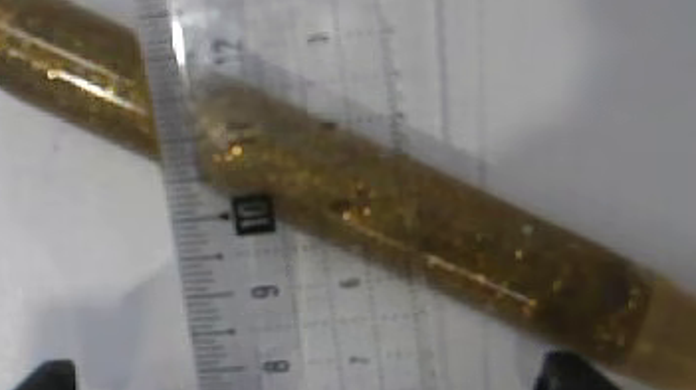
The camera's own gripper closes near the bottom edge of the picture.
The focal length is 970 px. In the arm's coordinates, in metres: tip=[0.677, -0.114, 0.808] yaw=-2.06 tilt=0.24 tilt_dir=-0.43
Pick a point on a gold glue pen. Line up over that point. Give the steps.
Gold glue pen: pixel (387, 208)
Spot straight below the gripper: (301, 369)
Offset right in the picture ≈ 0.011 m
Offset up in the picture ≈ 0.023 m
Picture right, in the arm's axes = (cos(yaw), sin(yaw)) = (cos(-2.06), sin(-2.06)) = (-0.470, -0.883)
Picture up, in the arm's axes = (-sin(yaw), cos(yaw)) = (0.883, -0.470)
Move = offset right · picture right + offset up · picture up = 0.011 · (-0.470, -0.883) + 0.023 · (0.883, -0.470) = (0.015, -0.021) m
New position = tip + move = (0.677, -0.114) + (0.015, -0.021) = (0.692, -0.135) m
Distance to move = √(0.015² + (-0.021)²) = 0.026 m
Lined up already (within 0.02 m)? 0.026 ≥ 0.02, so no
